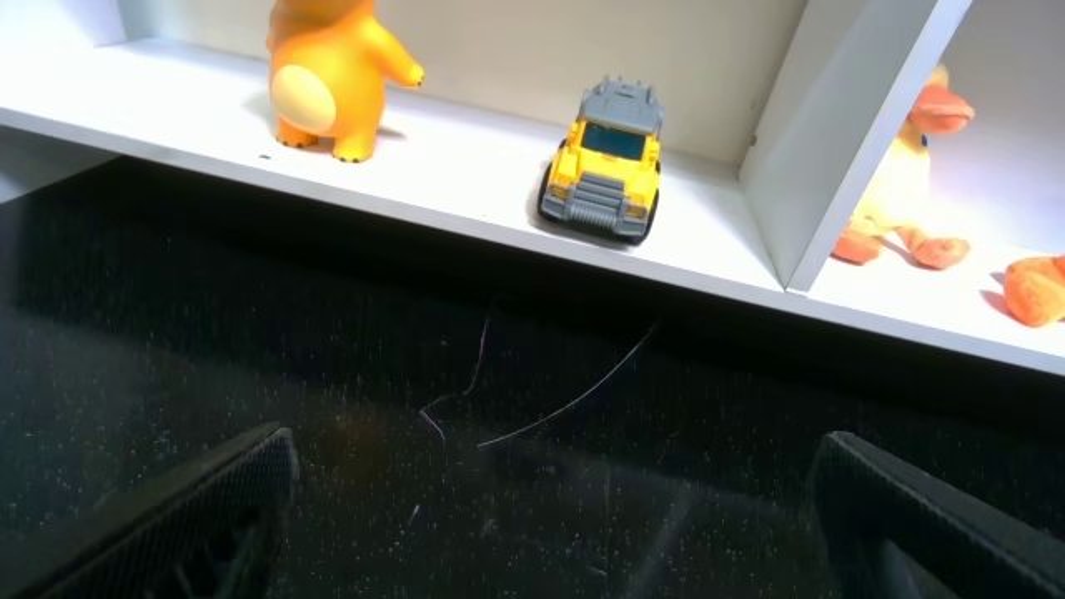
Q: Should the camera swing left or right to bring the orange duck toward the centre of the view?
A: left
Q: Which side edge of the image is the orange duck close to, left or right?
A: left
